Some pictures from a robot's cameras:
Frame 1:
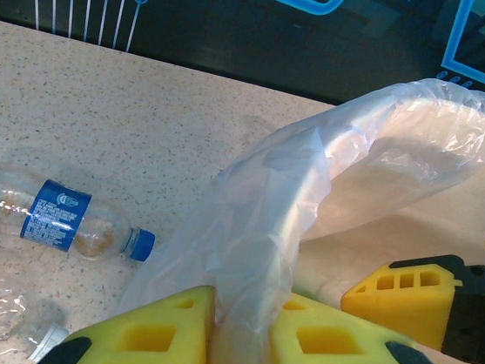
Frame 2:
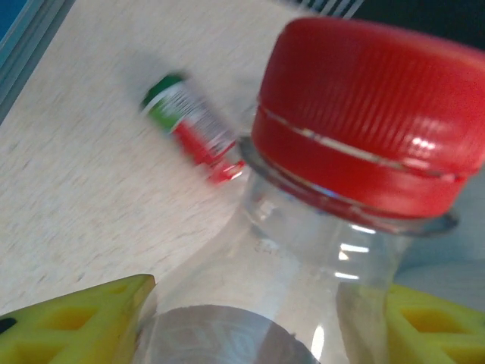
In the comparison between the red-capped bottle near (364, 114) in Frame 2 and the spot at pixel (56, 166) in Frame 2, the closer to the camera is the red-capped bottle near (364, 114) in Frame 2.
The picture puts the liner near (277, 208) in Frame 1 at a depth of 9.0 cm.
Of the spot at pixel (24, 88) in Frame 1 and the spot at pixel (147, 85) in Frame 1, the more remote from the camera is the spot at pixel (147, 85) in Frame 1.
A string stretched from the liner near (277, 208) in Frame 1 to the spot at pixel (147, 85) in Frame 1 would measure 41.2 cm.
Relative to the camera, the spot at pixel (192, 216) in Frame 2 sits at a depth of 33.9 cm.
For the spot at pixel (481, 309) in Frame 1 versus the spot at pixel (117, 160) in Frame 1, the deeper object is the spot at pixel (117, 160) in Frame 1.
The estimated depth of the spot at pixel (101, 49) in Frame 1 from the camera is 44.1 cm.
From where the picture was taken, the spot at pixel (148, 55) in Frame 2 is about 38.0 cm away.
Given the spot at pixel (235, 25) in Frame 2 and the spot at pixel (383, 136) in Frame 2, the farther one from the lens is the spot at pixel (235, 25) in Frame 2.
